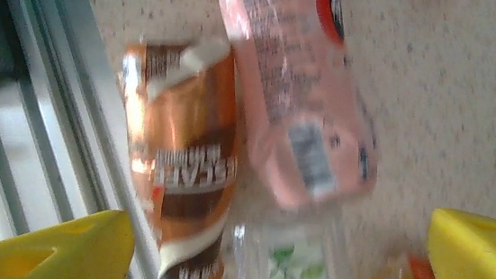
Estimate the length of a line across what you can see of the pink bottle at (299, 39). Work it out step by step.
Actual size ≈ 5.9 cm
Edge pixels: (236, 54), (343, 30)
Size in the image = √((343 - 236)² + (54 - 30)²) = 110 px
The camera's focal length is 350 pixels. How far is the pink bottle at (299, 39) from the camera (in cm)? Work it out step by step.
Depth = focal length × actual size / size in the image = 350 × 5.9 / 110 = 18.8 cm
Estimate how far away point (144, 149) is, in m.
0.173
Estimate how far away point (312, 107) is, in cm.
17.2
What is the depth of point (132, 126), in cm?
17.6
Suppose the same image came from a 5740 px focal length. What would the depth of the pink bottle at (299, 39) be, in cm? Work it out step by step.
Depth = focal length × actual size / size in the image = 5740 × 5.9 / 110 = 307.9 cm
